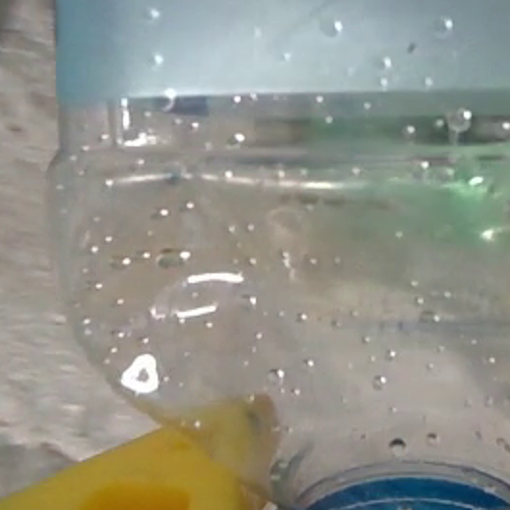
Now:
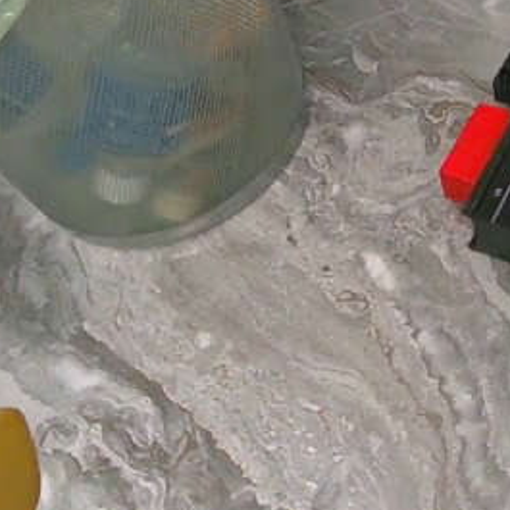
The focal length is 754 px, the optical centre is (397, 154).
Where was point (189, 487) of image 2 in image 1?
out of view
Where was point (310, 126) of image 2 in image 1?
out of view
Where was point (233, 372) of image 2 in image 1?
out of view
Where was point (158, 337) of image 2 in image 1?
out of view
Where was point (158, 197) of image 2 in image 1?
out of view
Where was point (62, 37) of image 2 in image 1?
out of view
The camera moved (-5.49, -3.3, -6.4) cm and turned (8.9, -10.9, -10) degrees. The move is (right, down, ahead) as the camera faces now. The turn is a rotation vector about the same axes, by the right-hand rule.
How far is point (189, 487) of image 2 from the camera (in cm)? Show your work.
Match in image 1: out of view, so can't triangulate
Estimated depth: about 40.2 cm
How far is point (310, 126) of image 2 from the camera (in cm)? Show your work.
Match in image 1: out of view, so can't triangulate
Estimated depth: about 54.4 cm
